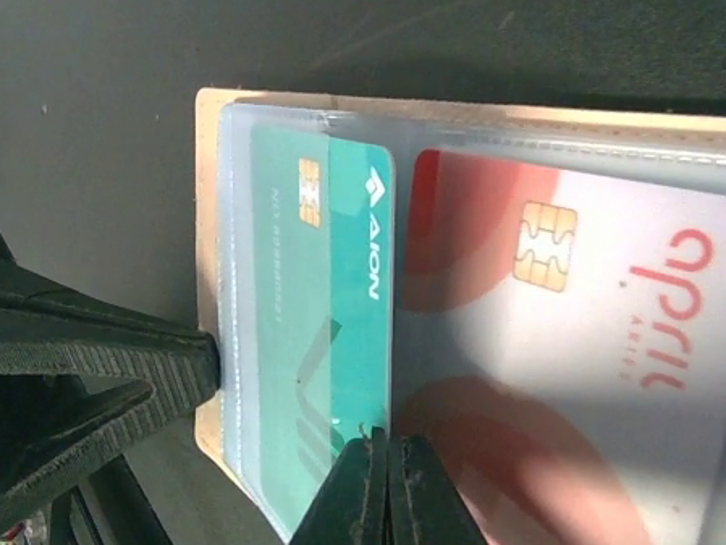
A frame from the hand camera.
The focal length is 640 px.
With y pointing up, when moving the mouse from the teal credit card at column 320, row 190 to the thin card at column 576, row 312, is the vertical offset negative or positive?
negative

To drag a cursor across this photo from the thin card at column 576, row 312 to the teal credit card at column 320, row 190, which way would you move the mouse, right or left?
left

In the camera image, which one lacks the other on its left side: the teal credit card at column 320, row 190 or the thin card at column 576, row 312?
the teal credit card

